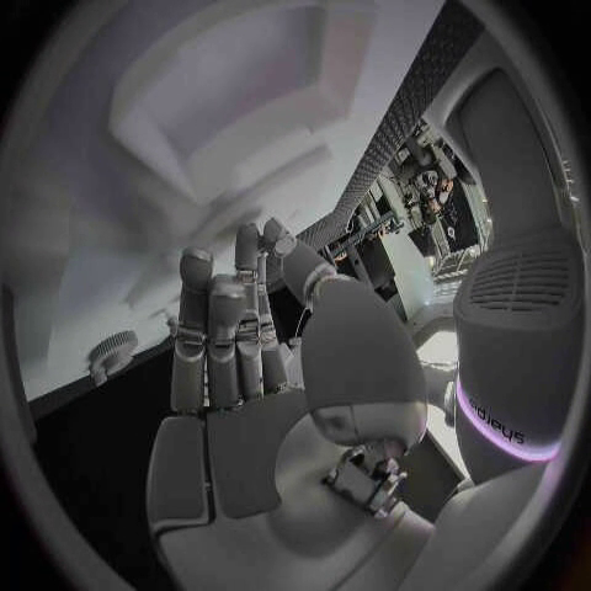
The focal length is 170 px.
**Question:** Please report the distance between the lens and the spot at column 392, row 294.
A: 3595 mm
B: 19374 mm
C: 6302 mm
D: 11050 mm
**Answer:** A

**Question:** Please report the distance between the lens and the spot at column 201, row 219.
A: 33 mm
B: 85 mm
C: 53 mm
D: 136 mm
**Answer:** B

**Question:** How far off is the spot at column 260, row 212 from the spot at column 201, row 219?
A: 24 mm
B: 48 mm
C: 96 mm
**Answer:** B

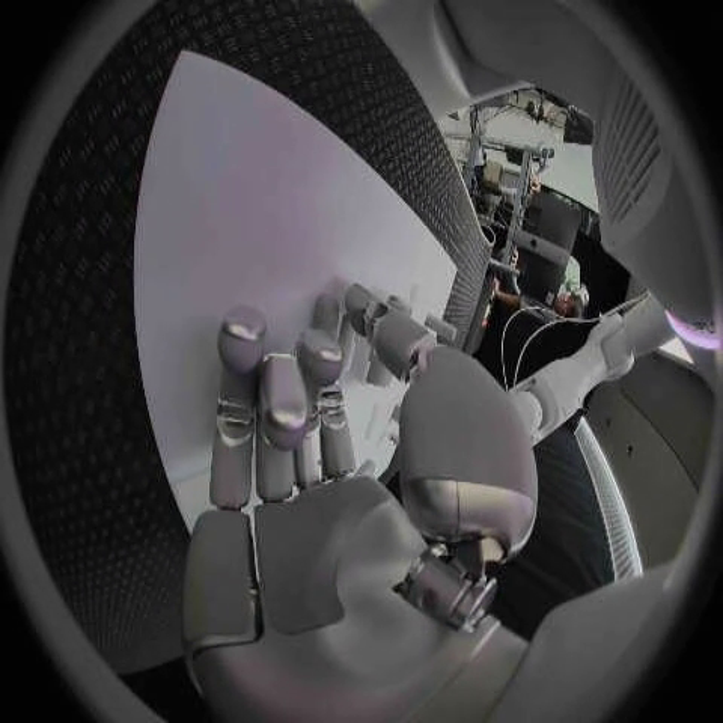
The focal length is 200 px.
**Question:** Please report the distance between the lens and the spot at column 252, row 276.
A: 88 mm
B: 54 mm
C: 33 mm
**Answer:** A

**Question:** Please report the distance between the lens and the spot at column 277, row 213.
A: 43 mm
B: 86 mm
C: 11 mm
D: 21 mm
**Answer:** B

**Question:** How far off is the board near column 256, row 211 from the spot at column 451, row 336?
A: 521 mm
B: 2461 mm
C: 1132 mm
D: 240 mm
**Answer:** D

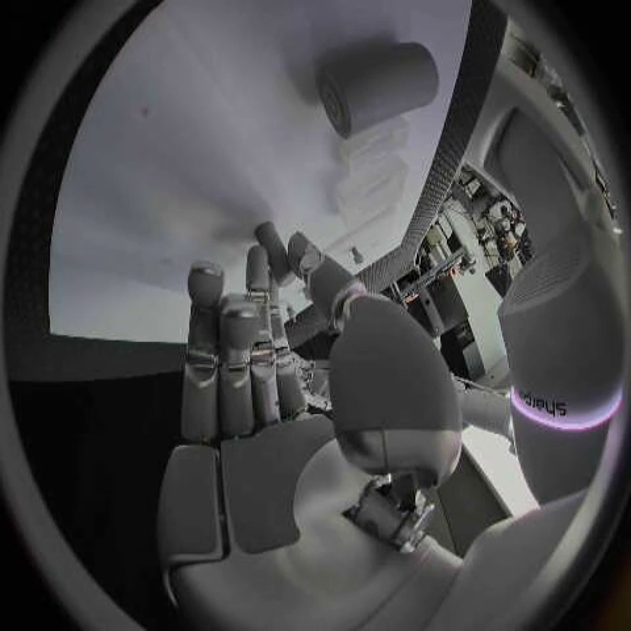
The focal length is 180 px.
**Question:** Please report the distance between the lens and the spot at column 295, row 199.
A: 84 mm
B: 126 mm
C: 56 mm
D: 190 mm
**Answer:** B

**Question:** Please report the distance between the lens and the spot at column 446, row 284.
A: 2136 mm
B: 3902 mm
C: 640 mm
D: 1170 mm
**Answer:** D

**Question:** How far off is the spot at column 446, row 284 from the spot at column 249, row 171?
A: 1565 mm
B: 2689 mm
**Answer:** A

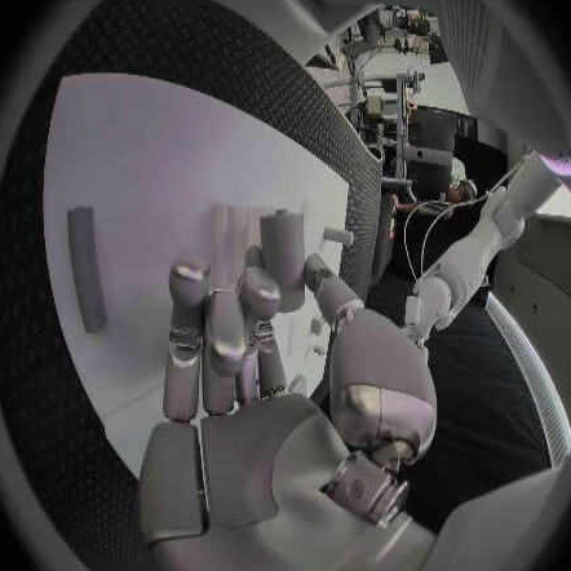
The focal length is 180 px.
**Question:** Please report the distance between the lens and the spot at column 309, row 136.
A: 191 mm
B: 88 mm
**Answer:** A

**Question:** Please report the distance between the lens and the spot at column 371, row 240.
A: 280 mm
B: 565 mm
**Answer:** B

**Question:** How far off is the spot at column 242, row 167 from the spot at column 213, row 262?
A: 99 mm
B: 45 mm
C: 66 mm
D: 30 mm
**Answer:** C

